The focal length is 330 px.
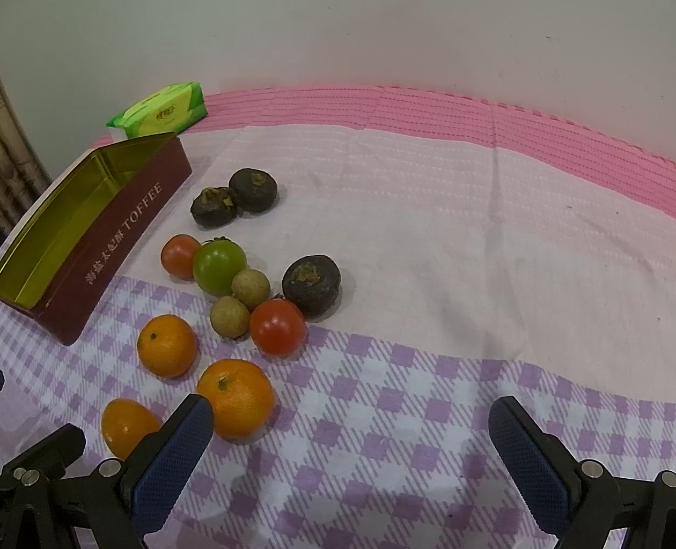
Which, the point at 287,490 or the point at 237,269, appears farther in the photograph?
the point at 237,269

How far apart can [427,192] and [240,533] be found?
0.273 metres

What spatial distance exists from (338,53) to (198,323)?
1.390 feet

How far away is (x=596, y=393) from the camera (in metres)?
0.143

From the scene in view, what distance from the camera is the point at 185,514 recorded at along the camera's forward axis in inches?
5.04

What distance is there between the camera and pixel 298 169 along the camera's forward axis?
0.304 meters

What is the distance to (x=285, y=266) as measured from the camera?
228mm

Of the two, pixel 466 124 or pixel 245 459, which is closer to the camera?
pixel 245 459

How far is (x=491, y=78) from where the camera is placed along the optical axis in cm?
36.4

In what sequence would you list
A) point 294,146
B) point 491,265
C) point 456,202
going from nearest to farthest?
point 491,265
point 456,202
point 294,146

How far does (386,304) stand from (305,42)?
17.04 inches

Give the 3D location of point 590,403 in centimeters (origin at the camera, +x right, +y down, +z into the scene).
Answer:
(14.8, 7.2, 14.0)

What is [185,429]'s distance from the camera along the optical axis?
84 mm

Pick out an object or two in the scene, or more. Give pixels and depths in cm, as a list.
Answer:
- orange (236, 397): 14.0 cm

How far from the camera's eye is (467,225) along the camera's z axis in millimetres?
236

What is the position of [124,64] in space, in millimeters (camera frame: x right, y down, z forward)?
(-445, -451, 479)

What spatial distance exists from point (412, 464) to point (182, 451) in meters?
0.110

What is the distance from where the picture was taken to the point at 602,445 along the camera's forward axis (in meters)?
0.124
